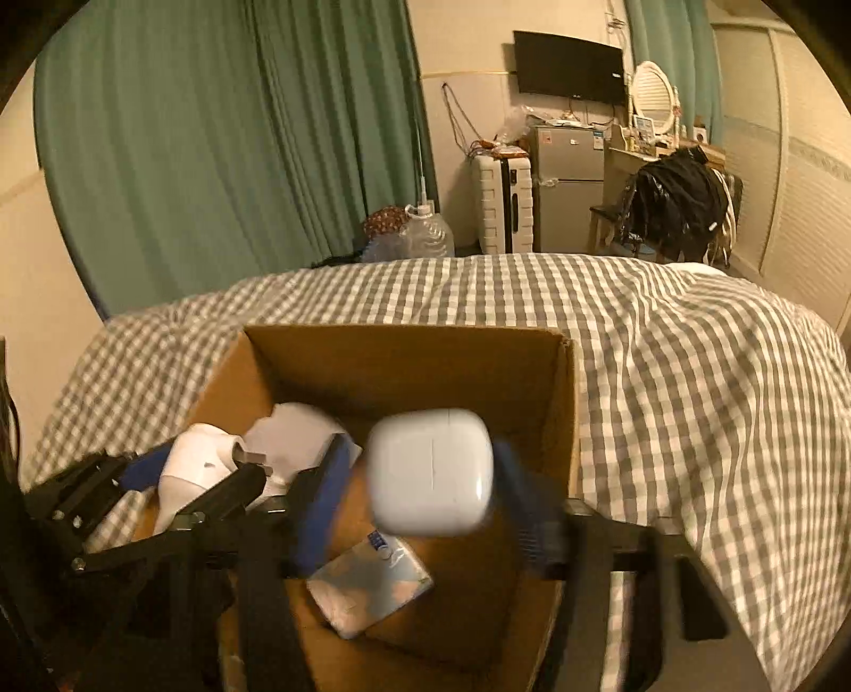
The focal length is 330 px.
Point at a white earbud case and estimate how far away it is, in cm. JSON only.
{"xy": [431, 471], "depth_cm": 9.5}
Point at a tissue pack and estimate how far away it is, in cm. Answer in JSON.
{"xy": [369, 591], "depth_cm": 16.1}
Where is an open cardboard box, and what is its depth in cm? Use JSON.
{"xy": [404, 367], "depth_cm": 20.4}
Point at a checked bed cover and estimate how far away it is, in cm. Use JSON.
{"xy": [691, 383], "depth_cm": 19.1}
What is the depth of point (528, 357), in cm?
17.1
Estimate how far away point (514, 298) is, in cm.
30.8
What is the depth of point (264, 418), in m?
0.220
